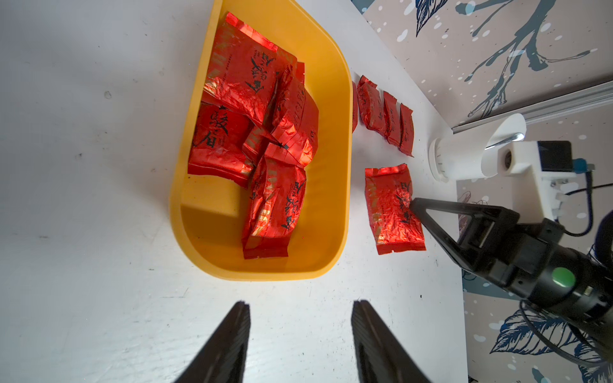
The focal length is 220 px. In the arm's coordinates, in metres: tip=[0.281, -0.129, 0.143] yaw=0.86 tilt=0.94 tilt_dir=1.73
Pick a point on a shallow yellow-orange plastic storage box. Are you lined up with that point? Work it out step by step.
Shallow yellow-orange plastic storage box: at (207, 198)
Going straight down, the gripper lands at: (206, 270)
Error right in the picture ≈ -0.005 m
Error up in the picture ≈ 0.061 m
Picture right, in the arm's axes = (cos(yaw), sin(yaw)) = (cos(0.86), sin(0.86)) = (0.652, 0.758)
Picture up, in the arm's axes = (-sin(yaw), cos(yaw)) = (-0.758, 0.652)
Move = error right · picture right + error up · picture up = -0.005 · (0.652, 0.758) + 0.061 · (-0.758, 0.652) = (-0.049, 0.036) m
New position = tip + move = (0.281, -0.129) + (-0.049, 0.036) = (0.232, -0.093) m
Length of the move = √((-0.049)² + 0.036²) = 0.061 m
Lined up (within 0.02 m)? 0.061 ≥ 0.02, so no
